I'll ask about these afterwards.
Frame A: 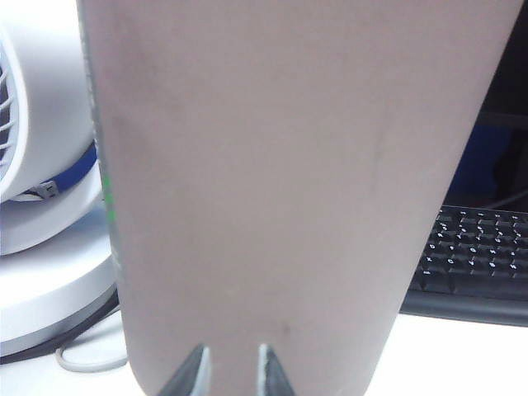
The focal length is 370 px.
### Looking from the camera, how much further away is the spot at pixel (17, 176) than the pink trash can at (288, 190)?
4.8 in

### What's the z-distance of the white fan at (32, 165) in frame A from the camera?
9.7 in

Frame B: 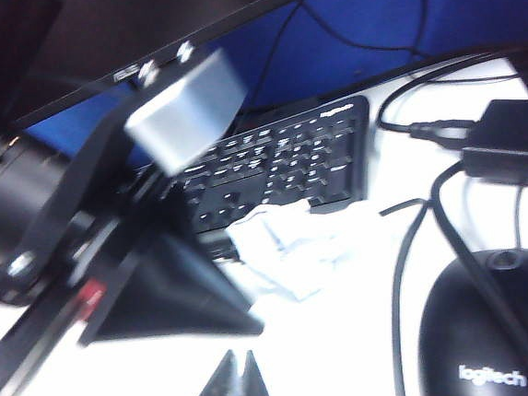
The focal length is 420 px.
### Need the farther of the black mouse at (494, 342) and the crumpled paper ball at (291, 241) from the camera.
the crumpled paper ball

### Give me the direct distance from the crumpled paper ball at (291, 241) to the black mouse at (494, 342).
4.5 in

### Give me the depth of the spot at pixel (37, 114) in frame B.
17.2 in

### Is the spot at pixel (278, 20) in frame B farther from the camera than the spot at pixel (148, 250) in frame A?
yep

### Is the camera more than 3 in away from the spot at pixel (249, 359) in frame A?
yep

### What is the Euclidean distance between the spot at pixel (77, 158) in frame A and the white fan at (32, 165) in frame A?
2.4 in

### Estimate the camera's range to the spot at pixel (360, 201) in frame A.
4.8 in

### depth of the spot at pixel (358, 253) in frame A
5.3 in

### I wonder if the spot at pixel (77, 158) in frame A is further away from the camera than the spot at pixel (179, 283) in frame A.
yep

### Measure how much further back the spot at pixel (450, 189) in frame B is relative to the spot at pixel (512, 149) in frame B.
1.5 in

